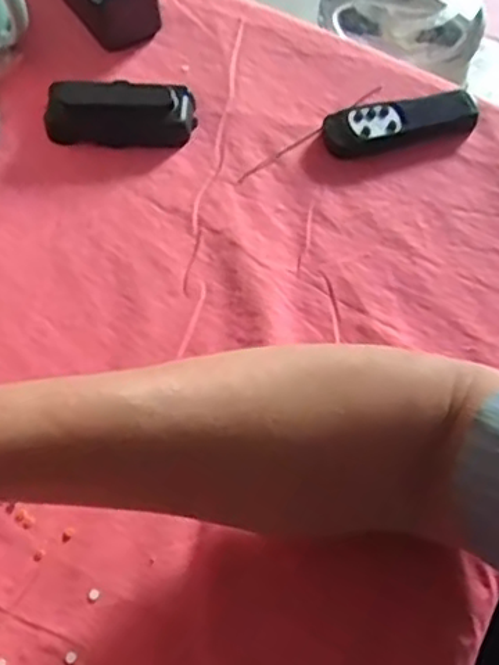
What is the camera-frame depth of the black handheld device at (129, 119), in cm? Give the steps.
Edge pixels: (44, 114), (195, 114)
Physical size across the view ≈ 11.1 cm
Size in pixels = 195 − 44 = 151 px
Focal length ≈ 780 px
Distance = focal length × physical size ÷ size in pixels = 780 × 11.1 ÷ 151 = 57.3 cm
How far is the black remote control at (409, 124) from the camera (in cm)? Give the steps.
Edge pixels: (323, 140), (477, 104)
Physical size across the view ≈ 11.6 cm
Size in pixels = √((477 − 323)² + (140 − 104)²) = 158 px
Distance = focal length × physical size ÷ size in pixels = 780 × 11.6 ÷ 158 = 57.3 cm
